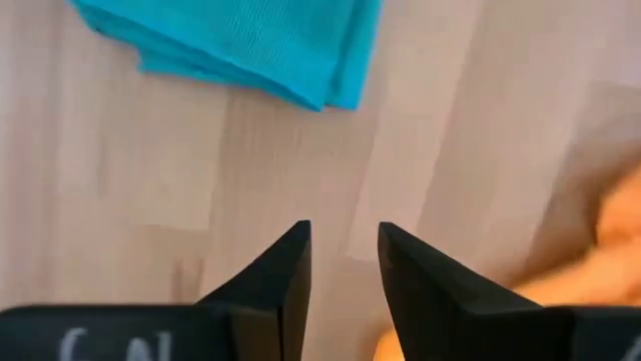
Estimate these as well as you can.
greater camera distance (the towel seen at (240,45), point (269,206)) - point (269,206)
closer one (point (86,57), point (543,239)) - point (86,57)
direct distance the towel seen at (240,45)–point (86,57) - 9.1 cm
